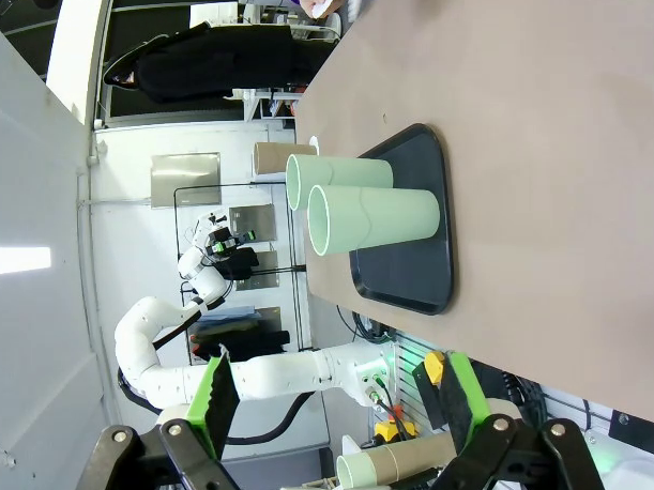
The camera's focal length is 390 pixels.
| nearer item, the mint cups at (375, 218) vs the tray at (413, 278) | the mint cups |
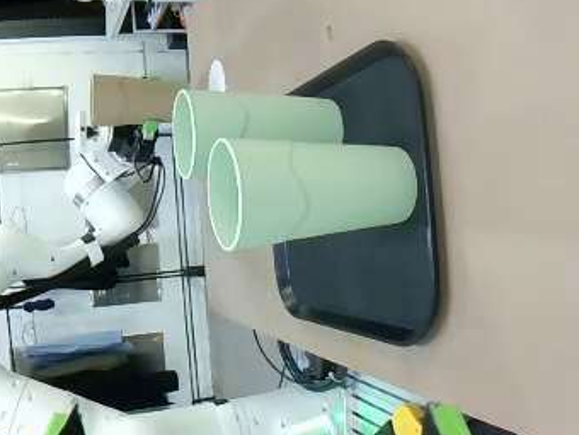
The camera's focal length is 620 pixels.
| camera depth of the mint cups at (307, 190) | 0.46m |
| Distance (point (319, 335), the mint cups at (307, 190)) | 0.29m |
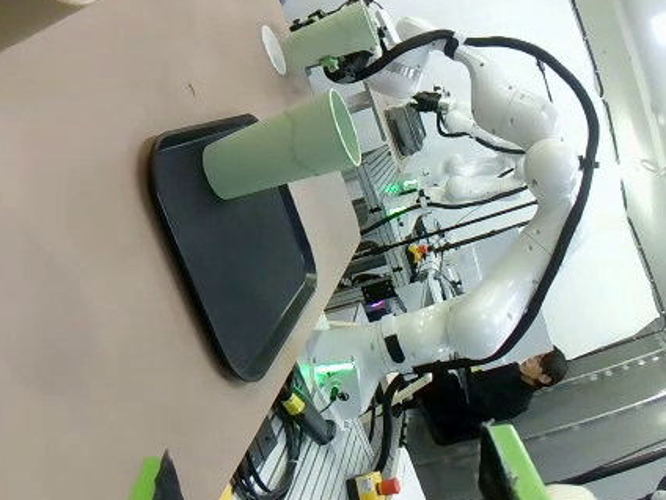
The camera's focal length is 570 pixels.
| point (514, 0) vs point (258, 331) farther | point (514, 0) |
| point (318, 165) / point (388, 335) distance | 0.54m |
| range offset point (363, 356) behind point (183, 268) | 0.52m |
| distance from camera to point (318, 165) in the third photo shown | 0.56m |
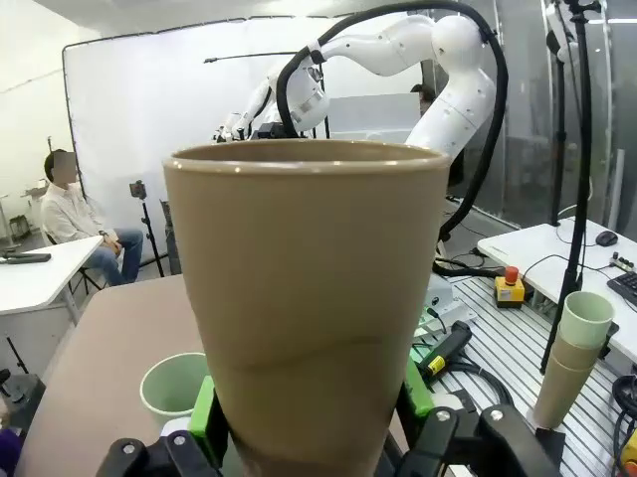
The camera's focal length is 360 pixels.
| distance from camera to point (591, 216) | 1.88m |
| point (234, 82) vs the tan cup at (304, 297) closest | the tan cup at (304, 297) |
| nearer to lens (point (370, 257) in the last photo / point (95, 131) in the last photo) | point (370, 257) in the last photo |
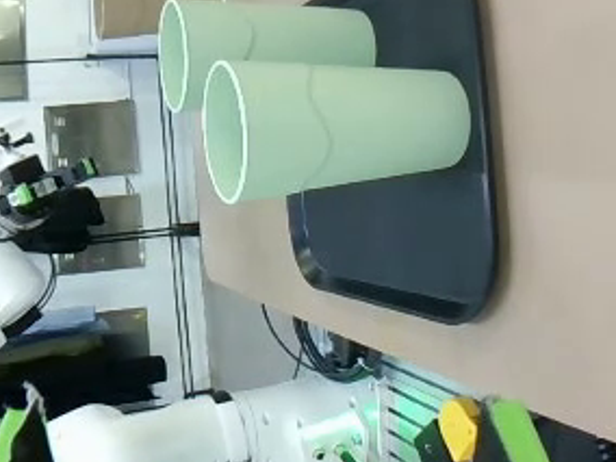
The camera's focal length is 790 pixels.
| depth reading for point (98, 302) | 4.18m |
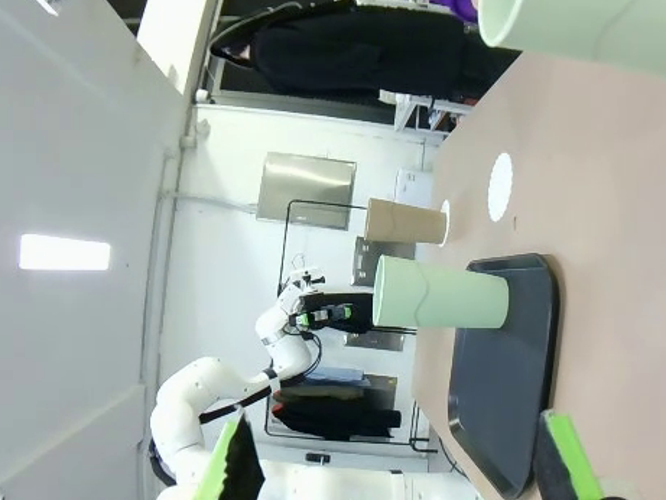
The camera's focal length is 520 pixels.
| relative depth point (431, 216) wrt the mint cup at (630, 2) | 0.83m |
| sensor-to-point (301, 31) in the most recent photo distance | 2.32m |
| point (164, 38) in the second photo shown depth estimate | 4.34m |
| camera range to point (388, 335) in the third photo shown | 1.03m |
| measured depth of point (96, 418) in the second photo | 0.89m |
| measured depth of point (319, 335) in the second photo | 0.70m |
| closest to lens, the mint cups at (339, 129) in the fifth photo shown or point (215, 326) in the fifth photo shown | the mint cups at (339, 129) in the fifth photo shown |
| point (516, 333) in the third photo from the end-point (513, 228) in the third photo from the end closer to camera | point (516, 333) in the third photo from the end |
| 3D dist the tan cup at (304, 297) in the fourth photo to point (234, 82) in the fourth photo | 3.20m |
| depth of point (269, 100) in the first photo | 3.27m |
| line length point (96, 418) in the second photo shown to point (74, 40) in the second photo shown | 3.82m |
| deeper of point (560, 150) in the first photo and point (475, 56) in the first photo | point (475, 56) in the first photo |
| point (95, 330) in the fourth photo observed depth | 0.64m |
